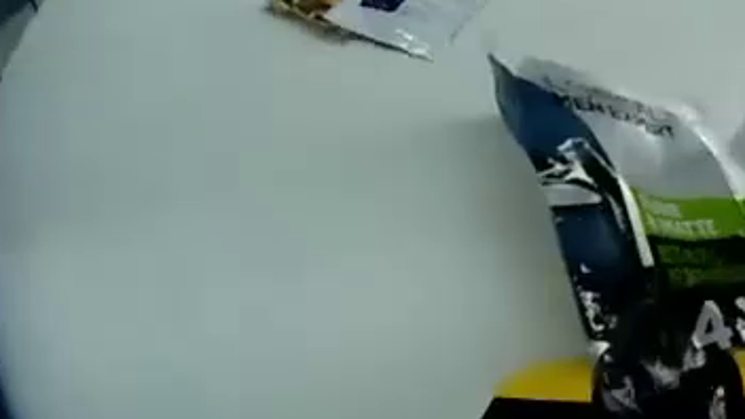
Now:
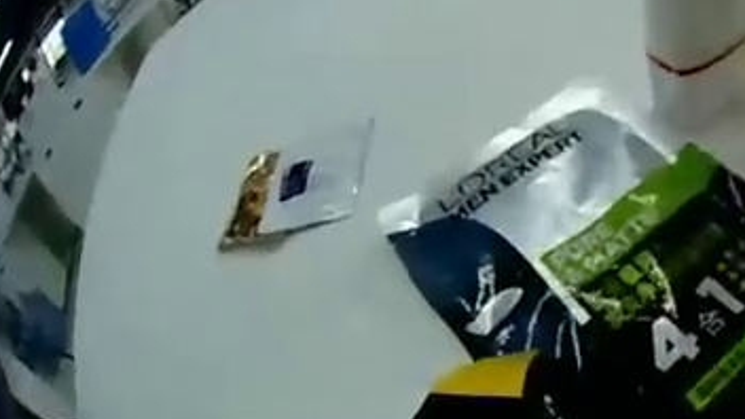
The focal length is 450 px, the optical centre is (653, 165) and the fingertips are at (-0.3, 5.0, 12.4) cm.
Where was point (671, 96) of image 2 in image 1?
out of view
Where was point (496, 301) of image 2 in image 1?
[577, 188]
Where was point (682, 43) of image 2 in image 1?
out of view
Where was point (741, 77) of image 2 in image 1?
out of view
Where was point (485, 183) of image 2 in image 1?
[591, 99]
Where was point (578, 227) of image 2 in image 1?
[659, 193]
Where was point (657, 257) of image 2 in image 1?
[711, 259]
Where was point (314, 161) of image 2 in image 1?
out of view
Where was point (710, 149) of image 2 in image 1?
out of view
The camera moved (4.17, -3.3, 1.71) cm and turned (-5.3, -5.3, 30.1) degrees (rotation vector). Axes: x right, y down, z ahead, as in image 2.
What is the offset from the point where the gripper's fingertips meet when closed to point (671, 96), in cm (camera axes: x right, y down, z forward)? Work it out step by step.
Same point in image 1: out of view, so can't triangulate
Depth by eye ≈ 17.5 cm
Right of the camera = (x - centre x) · depth / focal length = (671 - 653) · 17.5 / 450 = 0.7 cm
Down from the camera = (y - centre y) · depth / focal length = (96 - 165) · 17.5 / 450 = -2.7 cm
From the fingertips = (right, down, depth) - fingertips = (0.7, -2.7, 17.5) - (-0.3, 5.0, 12.4) = (1.0, -7.7, 5.1) cm
Between the fingers? no
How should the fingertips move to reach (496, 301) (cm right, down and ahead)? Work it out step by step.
Same point in image 1: (577, 188)
Lens distortion: too large to triangulate
Depth by eye ≈ 13.8 cm
Right of the camera ≈ -5.2 cm
Down from the camera ≈ 4.5 cm
From the fingertips = (right, down, depth) - fingertips = (-5.2, 4.5, 13.8) - (-0.3, 5.0, 12.4) = (-4.9, -0.5, 1.4) cm
Between the fingers? maybe
